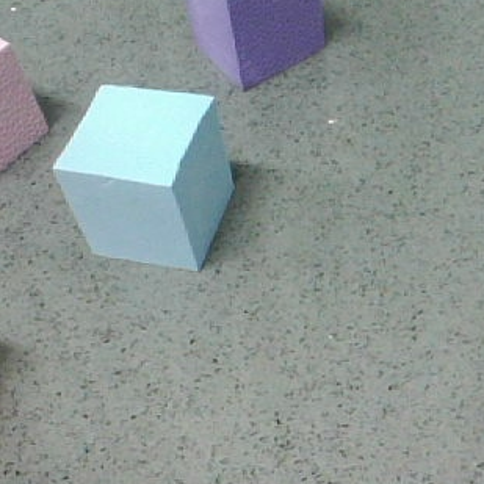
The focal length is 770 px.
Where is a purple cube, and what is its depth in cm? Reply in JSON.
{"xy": [254, 35], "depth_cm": 43.6}
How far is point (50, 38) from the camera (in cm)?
51.1
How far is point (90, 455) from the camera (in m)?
0.34
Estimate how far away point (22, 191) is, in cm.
43.6
